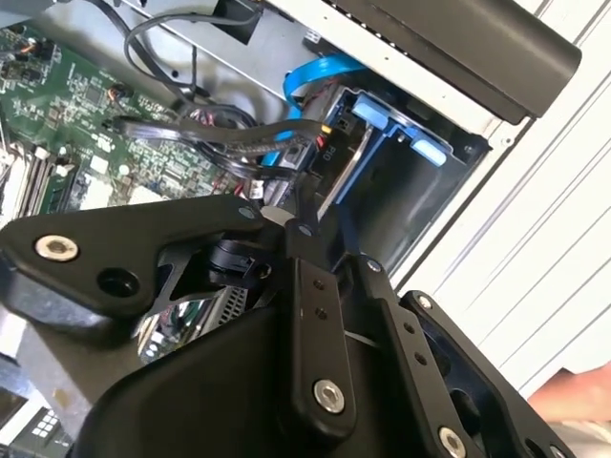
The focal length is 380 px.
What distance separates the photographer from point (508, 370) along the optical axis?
400 millimetres

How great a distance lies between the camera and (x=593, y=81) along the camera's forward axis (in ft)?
0.947

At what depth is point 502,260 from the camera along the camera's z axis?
35.1 cm

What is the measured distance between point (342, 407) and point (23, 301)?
0.190 feet

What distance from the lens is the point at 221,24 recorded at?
21.4 centimetres

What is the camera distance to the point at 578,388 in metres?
0.493

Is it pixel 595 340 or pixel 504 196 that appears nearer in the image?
pixel 504 196

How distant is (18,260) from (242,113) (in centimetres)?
26.5

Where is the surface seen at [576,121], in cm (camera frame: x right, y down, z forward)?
(21.8, -8.5, 30.0)

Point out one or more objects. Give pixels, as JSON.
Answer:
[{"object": "disk wire", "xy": [286, 127]}, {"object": "blue flat cable", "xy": [315, 72]}]

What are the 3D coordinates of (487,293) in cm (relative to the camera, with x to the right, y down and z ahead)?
(17.8, 6.4, 36.6)

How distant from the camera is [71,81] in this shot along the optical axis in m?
0.309

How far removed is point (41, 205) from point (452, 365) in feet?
1.152

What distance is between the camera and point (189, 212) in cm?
9.8

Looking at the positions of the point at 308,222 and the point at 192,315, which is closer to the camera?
the point at 308,222

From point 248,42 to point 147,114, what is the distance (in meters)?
0.140

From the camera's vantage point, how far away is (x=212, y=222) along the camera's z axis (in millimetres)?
100

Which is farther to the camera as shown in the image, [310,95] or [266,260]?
[310,95]
